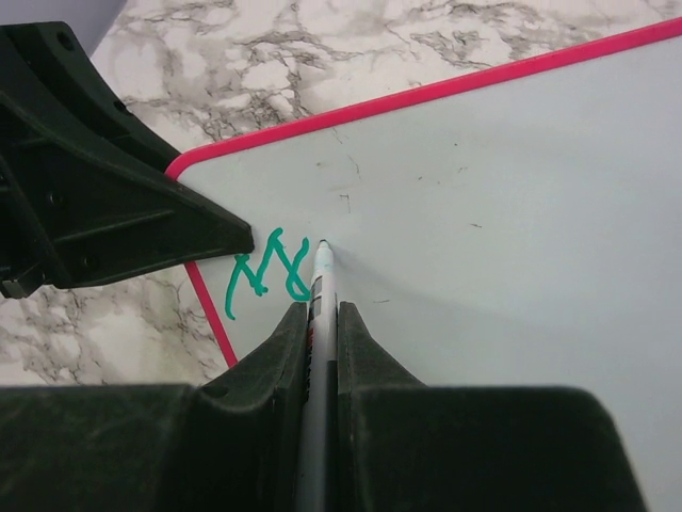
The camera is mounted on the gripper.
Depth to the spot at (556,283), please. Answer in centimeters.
Approx. 18.1 centimeters.

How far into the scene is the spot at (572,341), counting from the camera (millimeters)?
Approx. 192 millimeters.

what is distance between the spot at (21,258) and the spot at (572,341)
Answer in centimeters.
Approx. 24.3 centimeters.

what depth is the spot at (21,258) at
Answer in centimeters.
Approx. 17.1 centimeters.

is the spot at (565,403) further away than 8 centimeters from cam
Nope.

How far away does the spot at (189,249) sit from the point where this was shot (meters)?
Approx. 0.186 meters.

